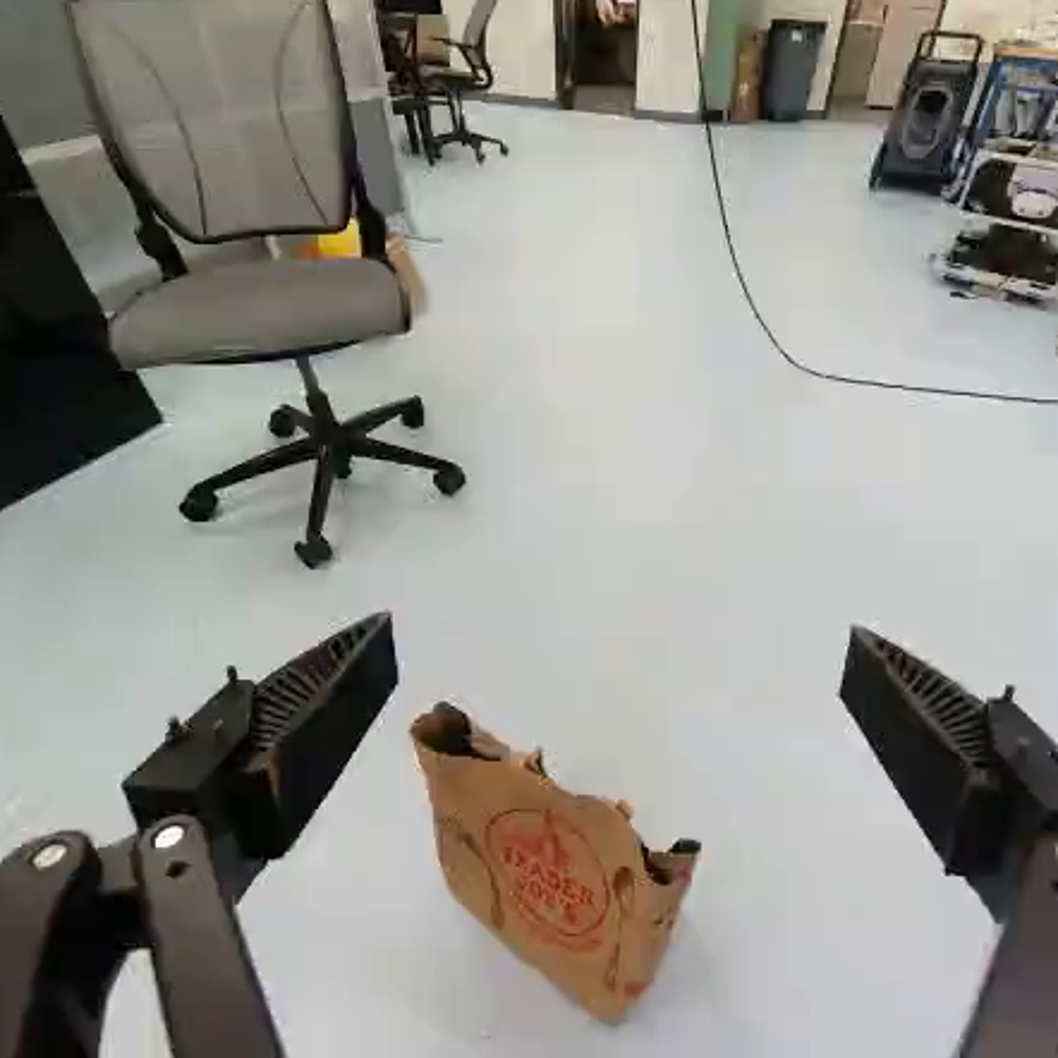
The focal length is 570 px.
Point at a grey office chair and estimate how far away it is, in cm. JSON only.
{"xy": [247, 195], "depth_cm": 104.5}
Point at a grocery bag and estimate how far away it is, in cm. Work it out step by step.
Location: (551, 877)
Endpoints: (431, 808), (666, 943)
Size in the image = sqrt((666 - 431)^2 + (943 - 808)^2) = 271 px
Real size ≈ 32.1 cm
Distance = focal length * real size / size in the image = 570 * 32.1 / 271 = 67.5 cm
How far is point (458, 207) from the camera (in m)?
3.692
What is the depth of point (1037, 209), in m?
2.586
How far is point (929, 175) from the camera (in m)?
4.347
